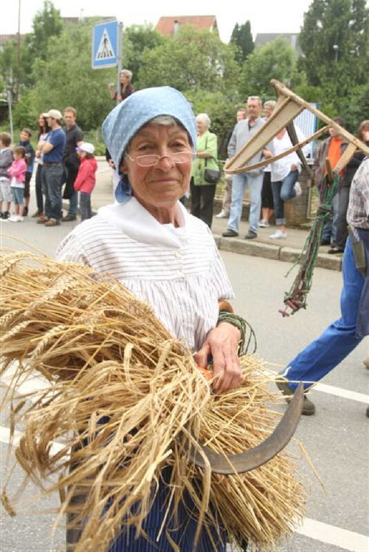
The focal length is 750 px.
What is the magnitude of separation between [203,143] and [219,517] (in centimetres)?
852

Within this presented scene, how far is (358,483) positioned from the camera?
379 centimetres

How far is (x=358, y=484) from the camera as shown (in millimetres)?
3770

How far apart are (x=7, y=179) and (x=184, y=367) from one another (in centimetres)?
1140

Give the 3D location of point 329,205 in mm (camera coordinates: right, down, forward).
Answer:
(776, -376, 4027)

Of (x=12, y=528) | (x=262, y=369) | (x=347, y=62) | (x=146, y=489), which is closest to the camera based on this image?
(x=146, y=489)

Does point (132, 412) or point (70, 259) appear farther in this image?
point (70, 259)

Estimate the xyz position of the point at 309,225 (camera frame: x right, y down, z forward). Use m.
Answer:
(1.89, -0.76, 11.35)

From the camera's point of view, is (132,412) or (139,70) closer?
(132,412)

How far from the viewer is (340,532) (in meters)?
3.33

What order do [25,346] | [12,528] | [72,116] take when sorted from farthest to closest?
[72,116], [12,528], [25,346]

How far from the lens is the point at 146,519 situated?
1757mm

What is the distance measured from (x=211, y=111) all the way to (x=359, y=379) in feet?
40.9

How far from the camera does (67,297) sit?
1.75m

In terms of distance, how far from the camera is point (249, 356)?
6.95ft

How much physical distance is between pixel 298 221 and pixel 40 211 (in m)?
4.44

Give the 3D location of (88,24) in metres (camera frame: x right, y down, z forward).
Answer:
(-8.00, -21.05, 62.81)

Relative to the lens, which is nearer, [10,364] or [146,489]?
[146,489]

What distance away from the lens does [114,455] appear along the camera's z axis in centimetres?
150

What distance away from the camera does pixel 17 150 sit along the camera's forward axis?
12.5m

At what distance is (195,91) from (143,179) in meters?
46.1

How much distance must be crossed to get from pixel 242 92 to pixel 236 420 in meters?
54.8

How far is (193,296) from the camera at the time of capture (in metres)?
2.04
